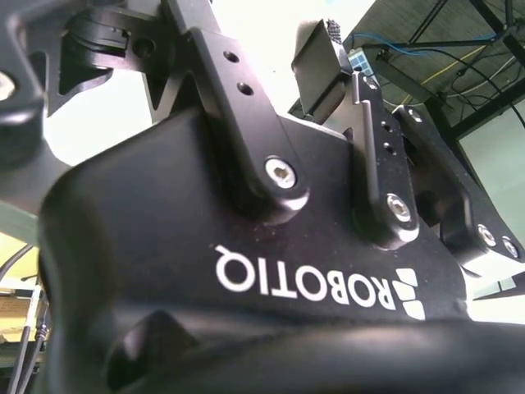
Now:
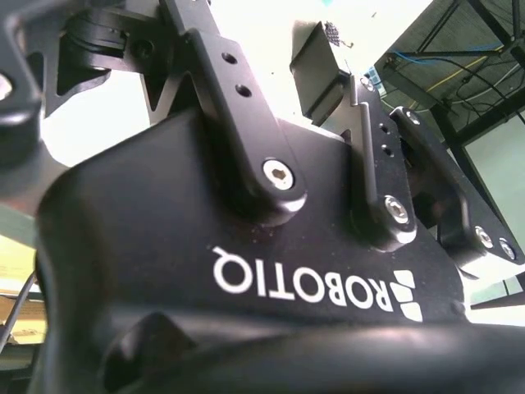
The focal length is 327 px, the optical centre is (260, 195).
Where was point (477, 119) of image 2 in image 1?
[473, 113]
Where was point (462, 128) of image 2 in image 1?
[458, 122]
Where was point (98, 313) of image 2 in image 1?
on the gripper
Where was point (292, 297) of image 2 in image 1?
moved
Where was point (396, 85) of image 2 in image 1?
[389, 78]
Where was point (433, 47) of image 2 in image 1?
[425, 37]
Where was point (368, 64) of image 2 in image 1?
hidden
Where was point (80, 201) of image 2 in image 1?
on the gripper
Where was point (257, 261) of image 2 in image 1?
moved
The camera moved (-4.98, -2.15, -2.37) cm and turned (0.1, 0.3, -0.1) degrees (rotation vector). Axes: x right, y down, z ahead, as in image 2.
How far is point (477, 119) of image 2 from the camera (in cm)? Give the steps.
In image 1: (473, 113)
Lens distortion: small
With the camera's turn undone = (473, 113) rotated by (-0.1, -0.3, 0.1) degrees = (471, 114)
Parallax in x = 471 - 477 = -6 px, too small to triangulate
Depth by eye: about 163.2 cm
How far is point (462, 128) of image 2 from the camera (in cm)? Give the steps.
In image 1: (458, 122)
Lens distortion: small
With the camera's turn undone = (458, 122) rotated by (-0.1, -0.3, 0.1) degrees = (456, 123)
Parallax in x = 456 - 462 = -6 px, too small to triangulate
Depth by eye: about 165.5 cm
